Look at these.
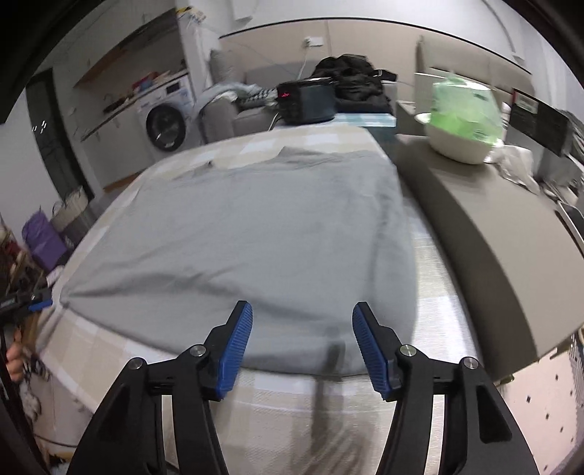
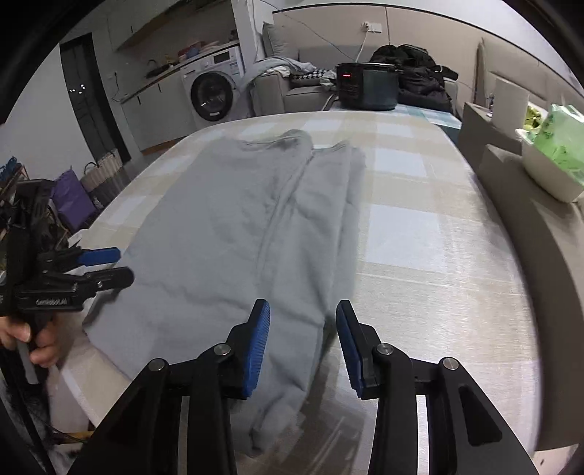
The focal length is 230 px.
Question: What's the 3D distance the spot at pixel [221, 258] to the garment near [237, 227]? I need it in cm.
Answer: 3.7 cm.

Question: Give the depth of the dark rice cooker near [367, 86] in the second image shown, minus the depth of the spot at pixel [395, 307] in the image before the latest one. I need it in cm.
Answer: 52.2 cm.

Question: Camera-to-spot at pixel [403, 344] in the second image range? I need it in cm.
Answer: 12.5 cm.

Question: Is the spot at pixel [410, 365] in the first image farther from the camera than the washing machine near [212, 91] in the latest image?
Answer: No.

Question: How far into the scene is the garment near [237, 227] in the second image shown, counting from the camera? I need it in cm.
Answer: 20.3 cm.

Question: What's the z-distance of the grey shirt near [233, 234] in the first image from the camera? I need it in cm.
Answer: 24.9 cm.

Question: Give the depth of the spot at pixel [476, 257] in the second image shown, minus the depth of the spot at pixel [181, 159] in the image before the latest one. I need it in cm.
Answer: -38.0 cm.

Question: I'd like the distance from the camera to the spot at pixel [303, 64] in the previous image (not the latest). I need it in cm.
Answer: 156.9 cm.

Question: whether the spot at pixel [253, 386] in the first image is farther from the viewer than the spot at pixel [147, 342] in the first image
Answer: No.

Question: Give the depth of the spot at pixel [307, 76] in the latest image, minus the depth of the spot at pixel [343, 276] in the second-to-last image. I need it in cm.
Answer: 107.6 cm.

